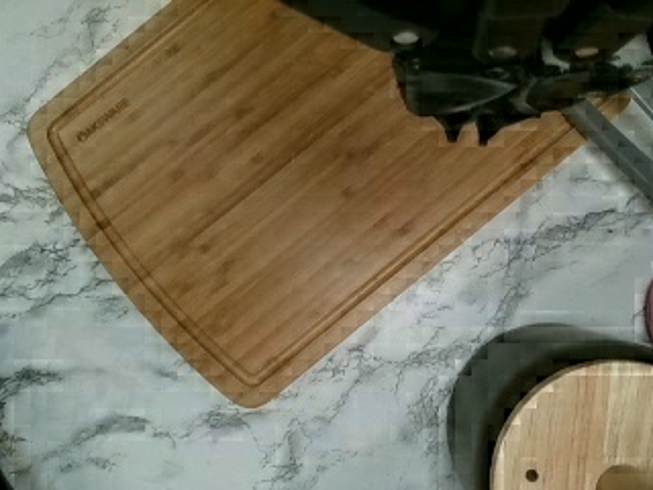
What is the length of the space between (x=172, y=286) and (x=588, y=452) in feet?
1.05

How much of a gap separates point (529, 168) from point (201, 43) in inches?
10.99

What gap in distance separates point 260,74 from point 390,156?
0.12 m

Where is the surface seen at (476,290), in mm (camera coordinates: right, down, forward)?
(122, 37, 506)

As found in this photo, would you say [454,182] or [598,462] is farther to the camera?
[454,182]

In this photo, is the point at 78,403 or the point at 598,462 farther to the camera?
the point at 78,403

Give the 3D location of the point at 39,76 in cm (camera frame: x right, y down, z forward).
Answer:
(-23.0, -13.6, 52.0)

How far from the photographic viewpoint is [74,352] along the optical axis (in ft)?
1.67

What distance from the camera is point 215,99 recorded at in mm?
505

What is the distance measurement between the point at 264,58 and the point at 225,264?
0.17 metres

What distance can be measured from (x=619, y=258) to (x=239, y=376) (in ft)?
1.04

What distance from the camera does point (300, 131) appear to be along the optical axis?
0.50m

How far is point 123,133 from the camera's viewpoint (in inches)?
20.02

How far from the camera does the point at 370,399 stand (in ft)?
1.66

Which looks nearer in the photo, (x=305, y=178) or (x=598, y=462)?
(x=598, y=462)

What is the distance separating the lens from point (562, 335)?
469 millimetres

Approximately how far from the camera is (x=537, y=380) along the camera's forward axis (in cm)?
35.5

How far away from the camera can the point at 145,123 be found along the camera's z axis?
0.51 meters

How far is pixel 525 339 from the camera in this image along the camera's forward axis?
0.46 metres

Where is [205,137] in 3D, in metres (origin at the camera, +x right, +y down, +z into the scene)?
(-0.096, -0.085, 0.503)

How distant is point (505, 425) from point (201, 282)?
0.854 feet
